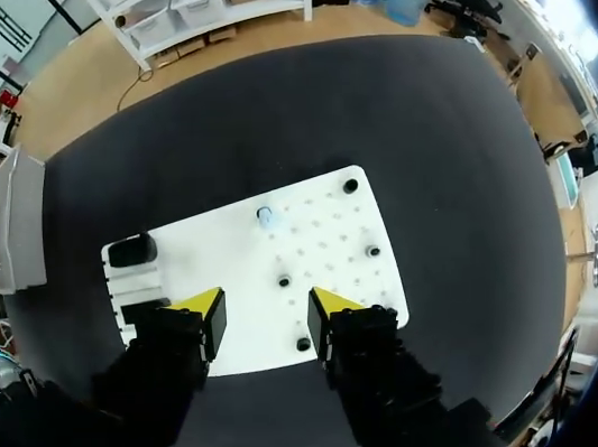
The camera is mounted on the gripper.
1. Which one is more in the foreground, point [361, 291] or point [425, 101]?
Point [361, 291]
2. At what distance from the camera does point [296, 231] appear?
8.1 in
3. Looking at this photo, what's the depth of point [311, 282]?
7.9 in
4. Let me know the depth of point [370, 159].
8.7 in
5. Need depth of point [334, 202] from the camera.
8.2 in
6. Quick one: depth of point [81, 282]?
8.1 in
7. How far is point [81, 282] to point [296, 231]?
11.4 in
